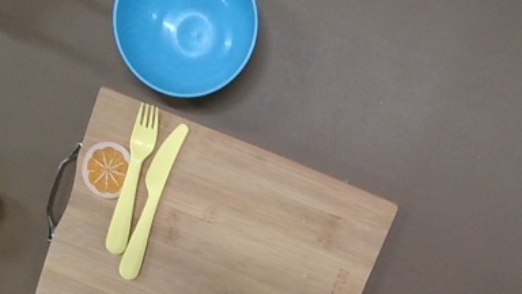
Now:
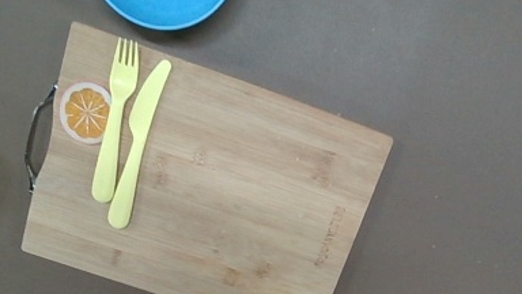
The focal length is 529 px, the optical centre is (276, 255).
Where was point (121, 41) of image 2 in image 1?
[143, 106]
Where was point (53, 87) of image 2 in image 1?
[78, 145]
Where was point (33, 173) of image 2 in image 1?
[53, 223]
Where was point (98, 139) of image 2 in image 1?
[115, 194]
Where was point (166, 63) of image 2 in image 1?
[184, 127]
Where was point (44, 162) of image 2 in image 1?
[63, 213]
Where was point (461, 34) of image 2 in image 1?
[466, 110]
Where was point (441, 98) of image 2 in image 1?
[445, 169]
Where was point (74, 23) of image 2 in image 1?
[102, 88]
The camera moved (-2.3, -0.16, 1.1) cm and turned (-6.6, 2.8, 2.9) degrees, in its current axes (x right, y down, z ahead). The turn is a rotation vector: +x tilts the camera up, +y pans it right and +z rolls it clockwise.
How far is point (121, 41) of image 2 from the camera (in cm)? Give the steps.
Same point in image 1: (143, 106)
Lens distortion: small
With the camera's turn undone = (143, 106) rotated by (6.6, -2.8, -2.9) degrees = (100, 43)
Parallax in x = 100 - 121 = -21 px
Pixels from centre = 100 - 276 = -176 px
Depth = (focal length × move right - pixels from centre × move ahead) / parallax = (529 × (-2.3) - (-176) × 1.1) / (-21) = (-1216.7 - (-193.6)) / (-21) = -1023.1 / (-21) = 48.7 cm
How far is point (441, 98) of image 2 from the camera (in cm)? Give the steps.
Same point in image 1: (445, 169)
Lens distortion: small
With the camera's turn undone = (445, 169) rotated by (6.6, -2.8, -2.9) degrees = (415, 99)
Parallax in x = 415 - 441 = -26 px
Pixels from centre = 415 - 276 = 139 px
Depth = (focal length × move right - pixels from centre × move ahead) / parallax = (529 × (-2.3) - 139 × 1.1) / (-26) = (-1216.7 - 152.9) / (-26) = -1369.6 / (-26) = 52.7 cm
